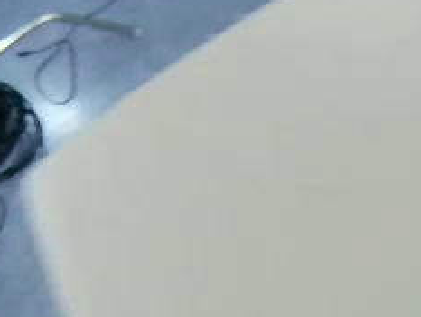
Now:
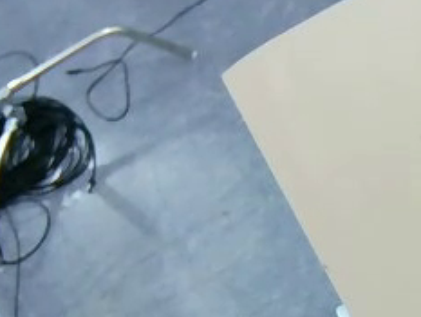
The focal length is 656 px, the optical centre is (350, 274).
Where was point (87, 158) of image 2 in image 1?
[36, 144]
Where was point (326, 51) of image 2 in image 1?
[118, 153]
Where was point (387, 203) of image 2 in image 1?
out of view
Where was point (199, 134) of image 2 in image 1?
hidden
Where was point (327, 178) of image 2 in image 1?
[110, 304]
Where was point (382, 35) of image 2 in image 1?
[171, 133]
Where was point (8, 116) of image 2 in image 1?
out of view
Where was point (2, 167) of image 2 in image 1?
out of view
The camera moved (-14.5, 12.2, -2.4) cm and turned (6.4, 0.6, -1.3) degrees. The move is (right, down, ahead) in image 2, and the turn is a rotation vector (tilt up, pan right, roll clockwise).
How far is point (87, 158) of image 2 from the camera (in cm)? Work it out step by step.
Match in image 1: (36, 144)
Lens distortion: too large to triangulate
Estimated depth ≈ 164.0 cm
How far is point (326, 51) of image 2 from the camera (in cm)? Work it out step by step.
Match in image 1: (118, 153)
Lens distortion: too large to triangulate
Estimated depth ≈ 45.4 cm
